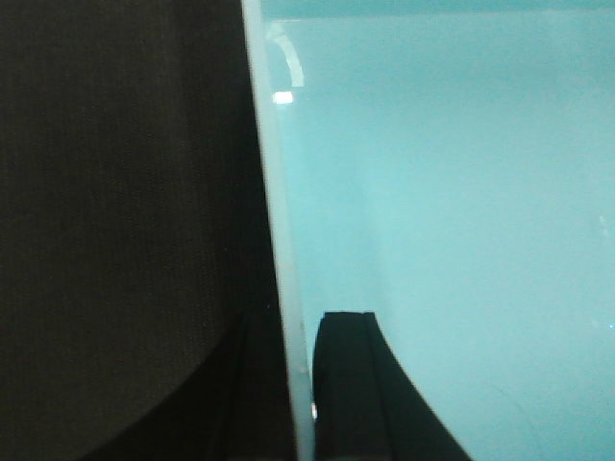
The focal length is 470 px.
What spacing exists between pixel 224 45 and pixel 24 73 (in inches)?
3.72

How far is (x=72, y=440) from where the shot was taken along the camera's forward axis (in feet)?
0.687

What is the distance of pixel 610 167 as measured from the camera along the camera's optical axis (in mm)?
232

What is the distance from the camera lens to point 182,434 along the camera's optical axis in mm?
68

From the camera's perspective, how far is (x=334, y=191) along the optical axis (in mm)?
218

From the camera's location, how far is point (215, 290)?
223 mm

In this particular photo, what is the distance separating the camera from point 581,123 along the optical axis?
0.240 m

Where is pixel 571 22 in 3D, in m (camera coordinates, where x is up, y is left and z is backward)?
(0.098, -0.142, -0.248)

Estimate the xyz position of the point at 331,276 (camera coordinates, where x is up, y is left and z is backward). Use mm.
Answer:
(-30, -15, -213)

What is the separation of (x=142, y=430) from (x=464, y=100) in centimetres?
20.7

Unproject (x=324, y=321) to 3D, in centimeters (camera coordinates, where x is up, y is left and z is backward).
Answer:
(-2.4, -0.6, -10.2)

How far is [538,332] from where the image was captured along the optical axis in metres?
0.217

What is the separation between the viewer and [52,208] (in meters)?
0.219

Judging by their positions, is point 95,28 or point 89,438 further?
point 95,28

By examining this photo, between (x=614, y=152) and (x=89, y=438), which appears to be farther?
(x=614, y=152)

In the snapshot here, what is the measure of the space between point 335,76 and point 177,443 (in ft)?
0.617

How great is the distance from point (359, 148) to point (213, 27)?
9.6 centimetres

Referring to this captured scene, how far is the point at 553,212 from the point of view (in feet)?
0.747

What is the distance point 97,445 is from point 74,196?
0.365 feet

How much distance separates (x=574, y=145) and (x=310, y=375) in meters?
0.207
